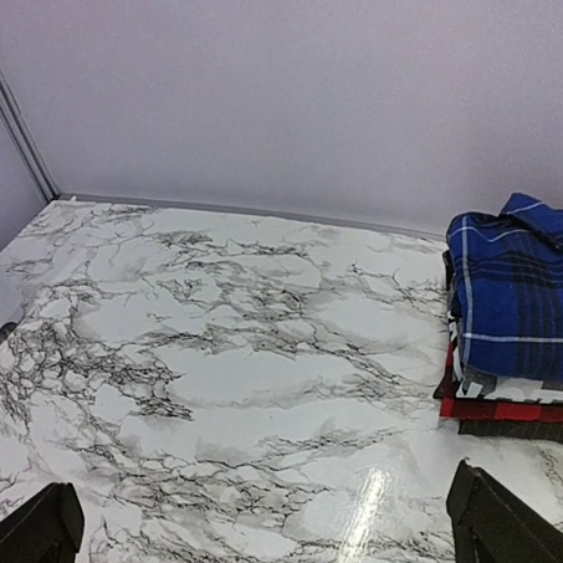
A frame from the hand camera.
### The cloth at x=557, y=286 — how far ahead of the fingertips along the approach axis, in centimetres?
16.7 cm forward.

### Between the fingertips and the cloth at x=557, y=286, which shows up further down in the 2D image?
In the 2D image, the fingertips appear further down.

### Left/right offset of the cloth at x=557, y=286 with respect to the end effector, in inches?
It's 8.5 in right.

